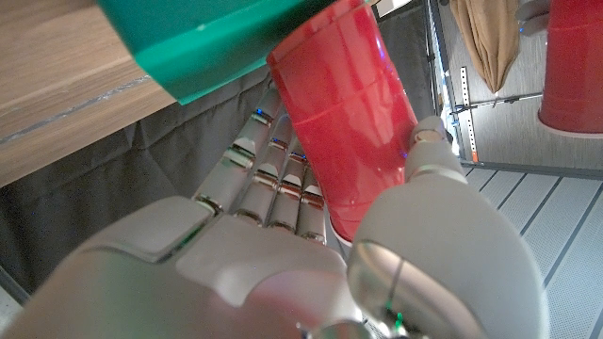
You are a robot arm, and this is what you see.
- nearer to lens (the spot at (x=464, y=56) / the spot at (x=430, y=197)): The spot at (x=430, y=197)
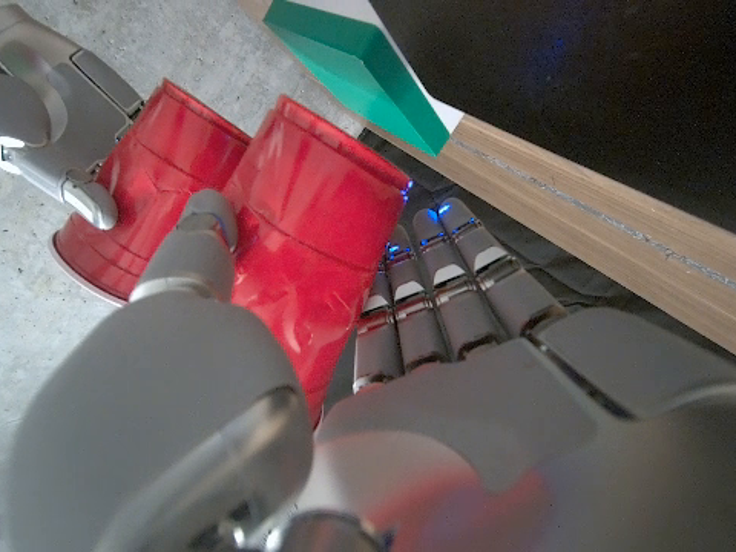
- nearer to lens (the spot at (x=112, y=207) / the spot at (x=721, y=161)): The spot at (x=721, y=161)
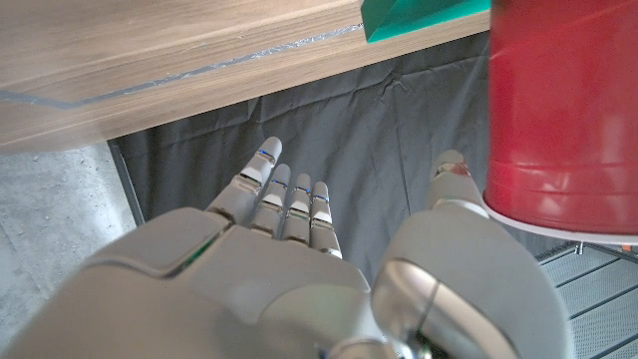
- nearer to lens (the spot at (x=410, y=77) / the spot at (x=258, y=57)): The spot at (x=258, y=57)
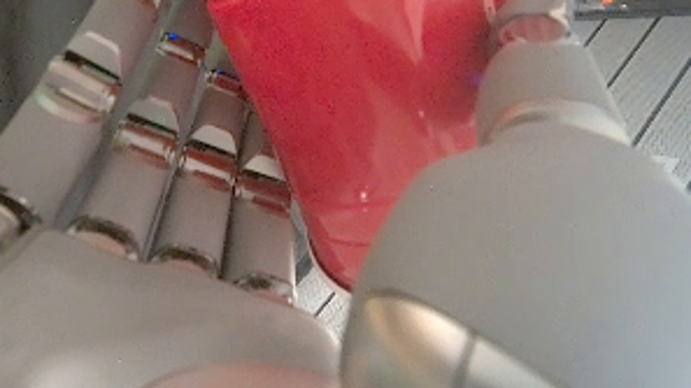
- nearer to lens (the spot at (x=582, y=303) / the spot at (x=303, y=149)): The spot at (x=582, y=303)
